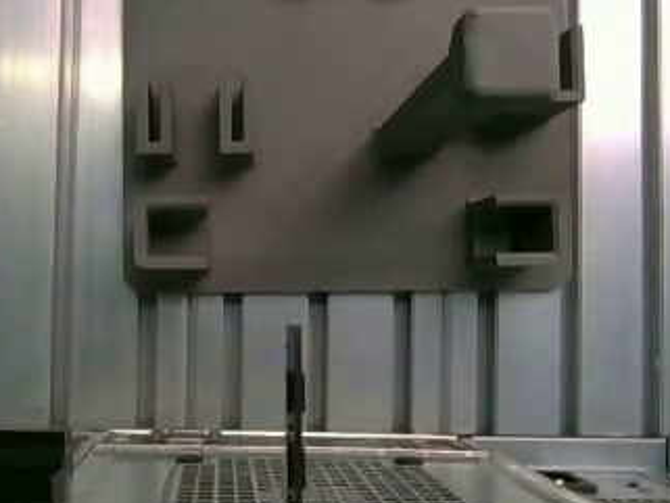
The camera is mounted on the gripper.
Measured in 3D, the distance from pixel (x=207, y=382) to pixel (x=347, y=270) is 8.2cm.
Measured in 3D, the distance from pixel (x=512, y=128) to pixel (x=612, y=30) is 7.1cm.
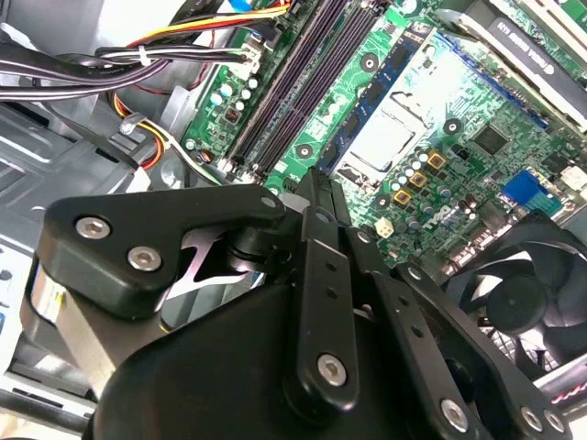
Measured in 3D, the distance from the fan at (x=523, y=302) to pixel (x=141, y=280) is 21.4cm.
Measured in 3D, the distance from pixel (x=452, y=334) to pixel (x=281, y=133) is 19.1cm.
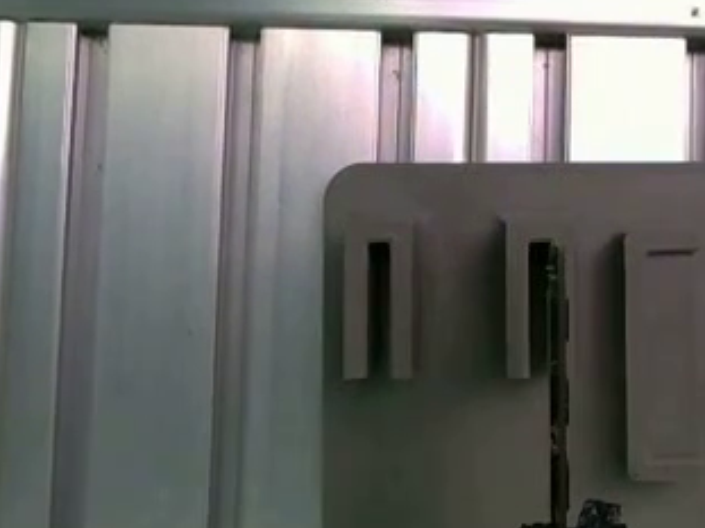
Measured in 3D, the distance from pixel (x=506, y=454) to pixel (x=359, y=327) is 5.1cm.
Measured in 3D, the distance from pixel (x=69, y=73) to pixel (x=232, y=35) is 4.2cm.
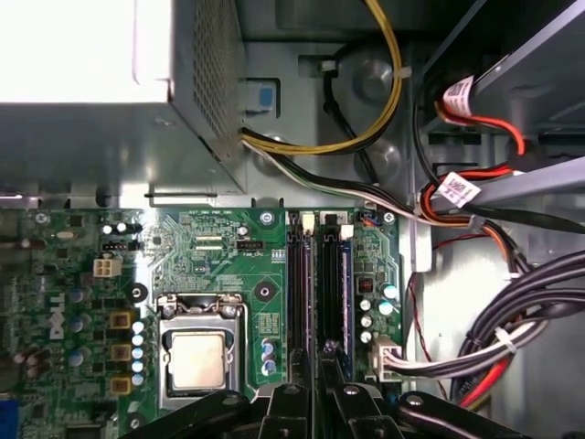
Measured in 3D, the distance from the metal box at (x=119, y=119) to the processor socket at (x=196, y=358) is 15.8cm.
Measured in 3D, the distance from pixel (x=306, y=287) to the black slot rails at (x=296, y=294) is 0.8cm.
